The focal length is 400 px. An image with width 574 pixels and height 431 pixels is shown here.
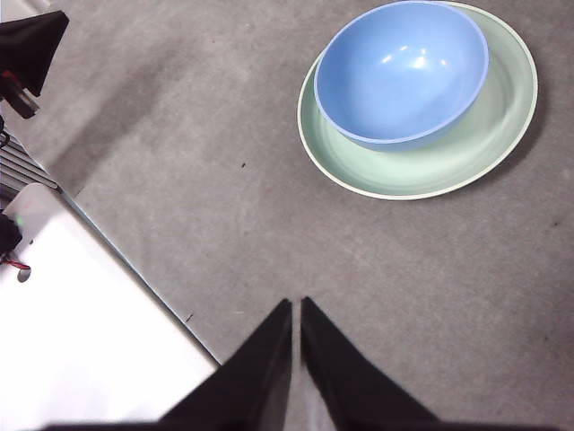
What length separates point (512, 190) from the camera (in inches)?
12.61

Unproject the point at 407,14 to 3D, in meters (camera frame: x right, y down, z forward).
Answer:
(0.097, -0.170, 0.347)

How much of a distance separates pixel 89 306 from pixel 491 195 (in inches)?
15.46

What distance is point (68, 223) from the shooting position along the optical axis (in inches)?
18.26

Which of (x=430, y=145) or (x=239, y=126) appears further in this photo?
(x=239, y=126)

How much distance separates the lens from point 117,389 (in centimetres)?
37.3

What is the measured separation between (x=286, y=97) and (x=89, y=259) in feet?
0.90

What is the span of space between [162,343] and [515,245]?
310 millimetres

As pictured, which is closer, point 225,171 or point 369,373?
point 369,373

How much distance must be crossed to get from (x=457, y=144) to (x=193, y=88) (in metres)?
0.30

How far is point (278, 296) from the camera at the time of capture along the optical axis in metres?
0.35

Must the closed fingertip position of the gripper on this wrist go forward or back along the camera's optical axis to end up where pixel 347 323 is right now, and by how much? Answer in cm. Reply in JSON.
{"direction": "forward", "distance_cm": 20.4}

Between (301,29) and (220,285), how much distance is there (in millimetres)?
293

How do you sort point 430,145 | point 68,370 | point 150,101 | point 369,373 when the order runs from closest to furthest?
1. point 369,373
2. point 430,145
3. point 68,370
4. point 150,101

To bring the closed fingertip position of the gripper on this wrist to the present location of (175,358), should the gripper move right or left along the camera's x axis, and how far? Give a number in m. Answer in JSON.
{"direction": "left", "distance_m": 0.108}

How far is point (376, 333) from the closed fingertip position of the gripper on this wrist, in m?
0.21

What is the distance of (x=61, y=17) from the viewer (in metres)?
0.38

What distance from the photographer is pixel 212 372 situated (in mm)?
349

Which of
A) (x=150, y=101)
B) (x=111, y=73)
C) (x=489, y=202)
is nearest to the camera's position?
(x=489, y=202)

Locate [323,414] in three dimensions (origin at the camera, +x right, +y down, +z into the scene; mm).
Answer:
(6, 42, 85)

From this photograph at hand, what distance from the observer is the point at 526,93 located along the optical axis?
324 mm

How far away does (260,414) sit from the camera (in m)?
0.07

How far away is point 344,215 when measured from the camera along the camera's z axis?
14.23 inches

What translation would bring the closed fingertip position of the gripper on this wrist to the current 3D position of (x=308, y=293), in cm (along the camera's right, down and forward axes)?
(1.2, 3.8, 22.3)

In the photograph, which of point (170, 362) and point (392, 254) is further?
point (170, 362)

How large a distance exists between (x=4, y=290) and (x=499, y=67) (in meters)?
0.56

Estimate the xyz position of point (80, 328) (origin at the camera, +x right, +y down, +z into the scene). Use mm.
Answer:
(-215, 115, 409)
